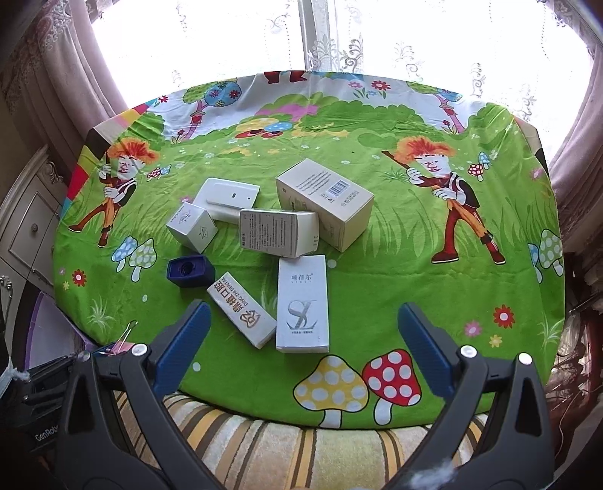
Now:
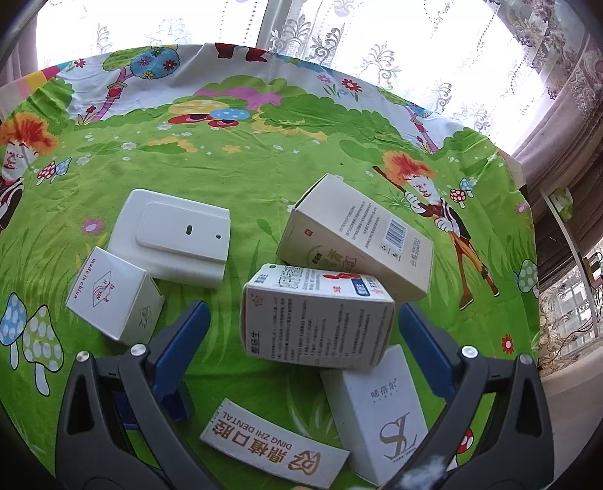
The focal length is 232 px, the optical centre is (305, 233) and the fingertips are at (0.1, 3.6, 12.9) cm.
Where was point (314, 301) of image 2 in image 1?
[263, 214]
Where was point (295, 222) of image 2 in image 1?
[277, 185]
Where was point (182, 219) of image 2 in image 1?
[230, 190]
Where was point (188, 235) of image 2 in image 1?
[233, 198]
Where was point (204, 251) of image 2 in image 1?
[240, 205]
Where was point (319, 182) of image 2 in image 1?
[298, 163]
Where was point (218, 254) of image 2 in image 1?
[246, 206]
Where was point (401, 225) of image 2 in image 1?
[347, 183]
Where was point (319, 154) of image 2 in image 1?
[334, 147]
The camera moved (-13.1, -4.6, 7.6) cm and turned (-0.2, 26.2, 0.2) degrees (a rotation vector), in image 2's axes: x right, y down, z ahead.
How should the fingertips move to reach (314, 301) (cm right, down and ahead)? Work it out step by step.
Match in image 1: (263, 214)
Lens distortion: small
With the camera's turn undone = (263, 214) rotated by (0.2, -26.2, -0.2) degrees = (133, 209)
Disparity in x = 133 - 314 = -181 px
Pixels from centre = 133 - 305 = -172 px
Depth = (focal length * move right - pixels from centre * move ahead) / disparity = (232 * (-13.1) - (-172) * 7.6) / (-181) = (-3039.2 - (-1307.2)) / (-181) = -1732 / (-181) = 9.6 cm
Right of the camera = (x - centre x) * depth / focal length = (314 - 305) * 9.6 / 232 = 0.4 cm
Down from the camera = (y - centre y) * depth / focal length = (301 - 233) * 9.6 / 232 = 2.8 cm
Offset = (right, down, depth) - fingertips = (0.4, 2.8, 9.6) - (0.1, 3.6, 12.9) = (0.3, -0.8, -3.3) cm
Would the fingertips close on that exact spot? maybe
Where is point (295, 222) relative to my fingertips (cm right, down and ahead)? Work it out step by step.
Match in image 1: (277, 185)
Lens distortion: small
With the camera's turn undone = (277, 185) rotated by (0.2, -26.2, -0.2) degrees = (154, 175)
Disparity in x = 154 - 295 = -141 px
Pixels from centre = 154 - 305 = -151 px
Depth = (focal length * move right - pixels from centre * move ahead) / disparity = (232 * (-13.1) - (-151) * 7.6) / (-141) = (-3039.2 - (-1147.6)) / (-141) = -1891.6 / (-141) = 13.4 cm
Right of the camera = (x - centre x) * depth / focal length = (295 - 305) * 13.4 / 232 = -0.6 cm
Down from the camera = (y - centre y) * depth / focal length = (222 - 233) * 13.4 / 232 = -0.6 cm
Offset = (right, down, depth) - fingertips = (-0.6, -0.6, 13.4) - (0.1, 3.6, 12.9) = (-0.7, -4.2, 0.5) cm
Would the fingertips close on that exact spot? no
